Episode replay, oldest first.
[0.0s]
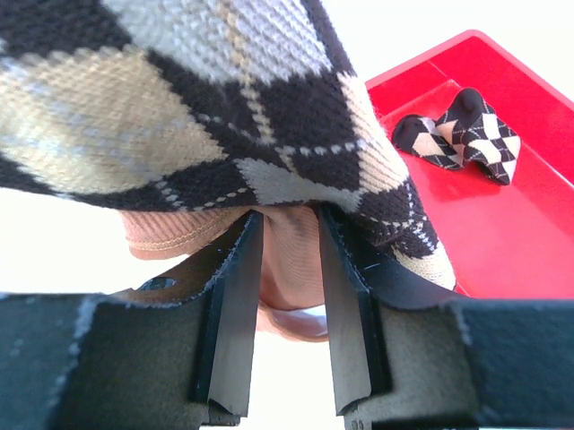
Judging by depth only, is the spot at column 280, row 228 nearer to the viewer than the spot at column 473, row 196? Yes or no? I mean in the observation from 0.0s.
yes
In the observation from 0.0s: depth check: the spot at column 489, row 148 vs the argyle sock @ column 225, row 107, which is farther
the spot at column 489, row 148
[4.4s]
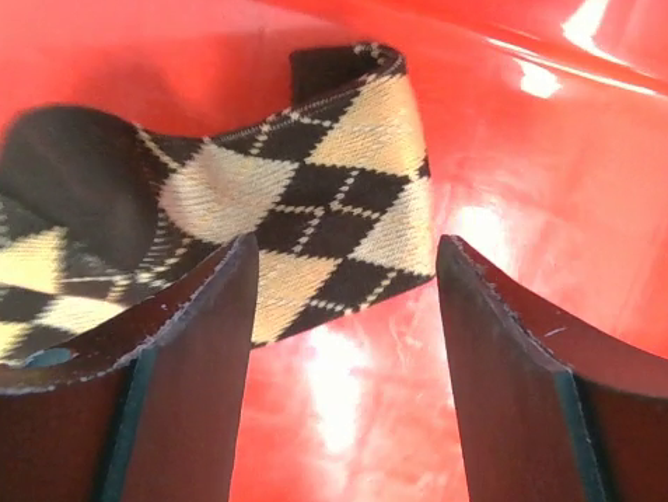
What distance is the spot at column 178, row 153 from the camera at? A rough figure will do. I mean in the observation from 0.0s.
9 cm
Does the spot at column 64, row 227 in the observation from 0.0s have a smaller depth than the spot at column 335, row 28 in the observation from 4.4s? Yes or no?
no
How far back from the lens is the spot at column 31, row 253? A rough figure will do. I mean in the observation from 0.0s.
37 cm
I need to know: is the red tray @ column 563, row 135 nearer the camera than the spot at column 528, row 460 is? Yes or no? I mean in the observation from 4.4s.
no
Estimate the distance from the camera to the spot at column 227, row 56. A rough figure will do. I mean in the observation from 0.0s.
7 cm
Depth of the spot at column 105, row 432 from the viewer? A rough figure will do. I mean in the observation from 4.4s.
6 cm
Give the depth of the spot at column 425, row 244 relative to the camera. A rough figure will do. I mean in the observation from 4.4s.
15 cm
